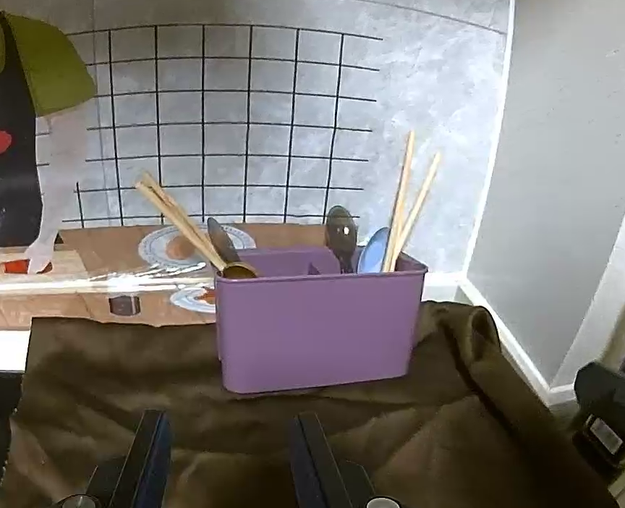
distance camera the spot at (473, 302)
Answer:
48.8 cm
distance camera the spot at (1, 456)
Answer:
26.9 cm
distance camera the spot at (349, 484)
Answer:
8.6 cm
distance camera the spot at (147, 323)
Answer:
44.1 cm
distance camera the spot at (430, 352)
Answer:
44.9 cm
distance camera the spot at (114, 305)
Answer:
43.0 cm
